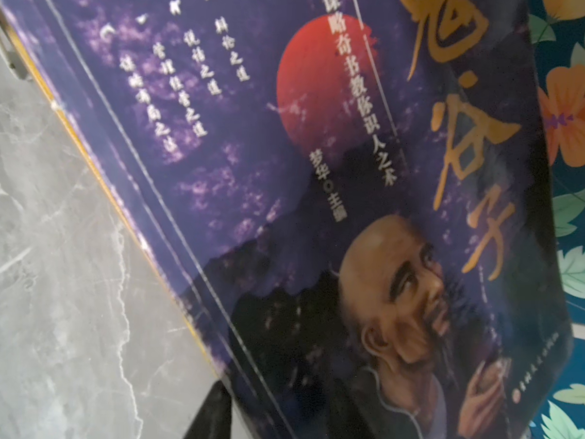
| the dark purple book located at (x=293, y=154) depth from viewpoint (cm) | 9 |
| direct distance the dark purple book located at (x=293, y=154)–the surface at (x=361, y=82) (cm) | 3 |
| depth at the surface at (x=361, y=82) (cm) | 9 |
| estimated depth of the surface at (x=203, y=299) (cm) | 8 |
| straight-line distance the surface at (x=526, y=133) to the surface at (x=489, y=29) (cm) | 4 |
